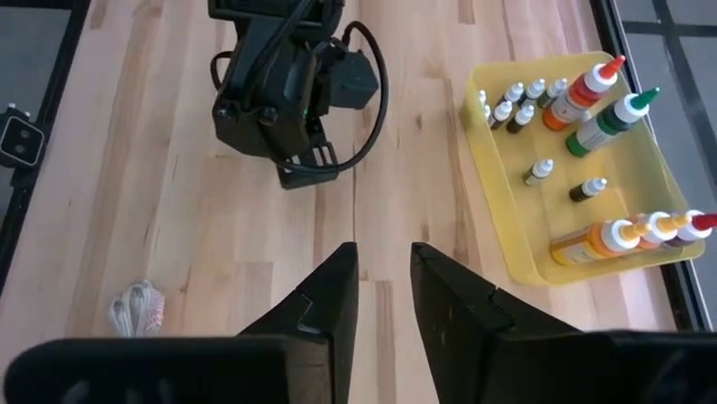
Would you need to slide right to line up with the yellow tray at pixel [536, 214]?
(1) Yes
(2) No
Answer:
1
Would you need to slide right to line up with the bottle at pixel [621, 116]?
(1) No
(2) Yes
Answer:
2
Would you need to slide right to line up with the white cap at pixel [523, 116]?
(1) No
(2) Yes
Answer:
2
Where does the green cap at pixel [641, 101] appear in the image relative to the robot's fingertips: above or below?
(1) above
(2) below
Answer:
1
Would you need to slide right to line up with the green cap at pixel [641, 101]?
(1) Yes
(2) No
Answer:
1
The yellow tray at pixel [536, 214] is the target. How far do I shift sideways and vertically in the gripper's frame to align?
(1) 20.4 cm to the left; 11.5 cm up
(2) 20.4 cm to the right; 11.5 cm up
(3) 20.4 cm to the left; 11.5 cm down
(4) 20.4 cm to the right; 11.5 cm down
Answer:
4
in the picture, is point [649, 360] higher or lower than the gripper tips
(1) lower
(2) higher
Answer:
1
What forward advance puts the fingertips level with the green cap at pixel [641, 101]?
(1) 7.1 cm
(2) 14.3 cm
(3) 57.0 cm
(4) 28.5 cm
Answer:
4
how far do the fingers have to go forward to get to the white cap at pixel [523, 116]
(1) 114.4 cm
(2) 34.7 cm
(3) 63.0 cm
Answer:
2
